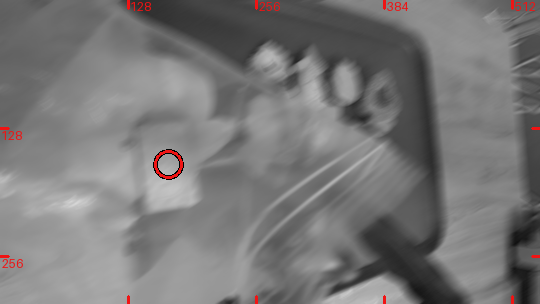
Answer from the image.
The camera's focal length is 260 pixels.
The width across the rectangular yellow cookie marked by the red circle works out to 3.9 centimetres.
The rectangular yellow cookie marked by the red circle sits 18.8 centimetres from the camera.
